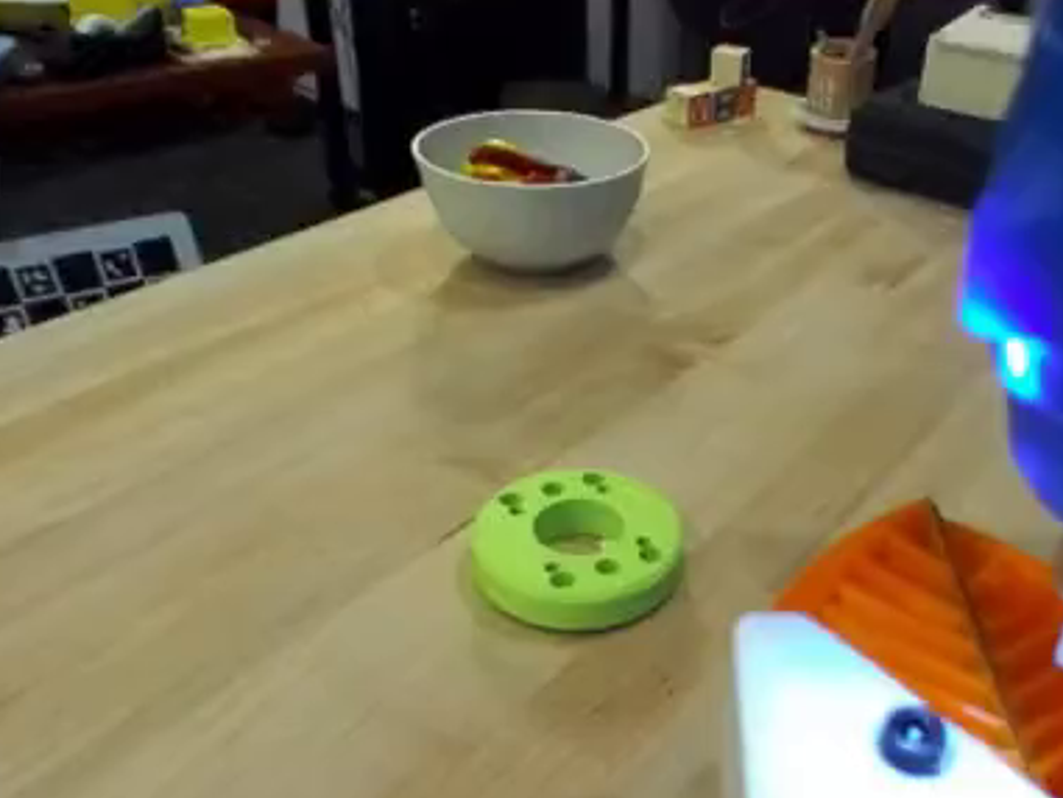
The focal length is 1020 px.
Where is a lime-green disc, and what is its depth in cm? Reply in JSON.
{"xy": [573, 531], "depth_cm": 44.2}
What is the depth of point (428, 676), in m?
0.38
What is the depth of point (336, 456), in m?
0.49
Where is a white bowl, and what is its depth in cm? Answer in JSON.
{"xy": [537, 227], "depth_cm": 61.7}
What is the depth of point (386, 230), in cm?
71.6
